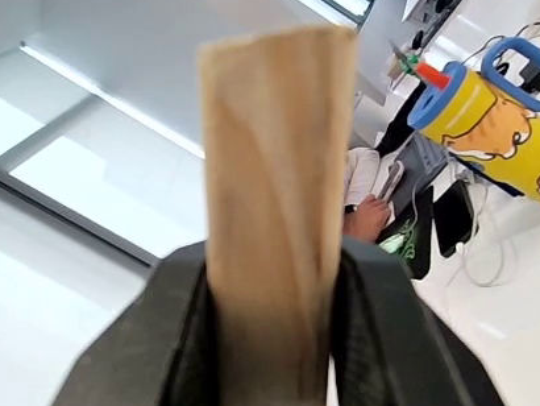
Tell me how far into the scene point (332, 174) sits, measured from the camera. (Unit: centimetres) 6.8
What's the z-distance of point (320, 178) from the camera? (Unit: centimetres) 6.7
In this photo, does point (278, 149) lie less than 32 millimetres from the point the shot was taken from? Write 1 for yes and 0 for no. 0
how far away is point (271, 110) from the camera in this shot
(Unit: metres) 0.067
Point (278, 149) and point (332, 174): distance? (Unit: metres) 0.010
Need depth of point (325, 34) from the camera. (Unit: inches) 2.6
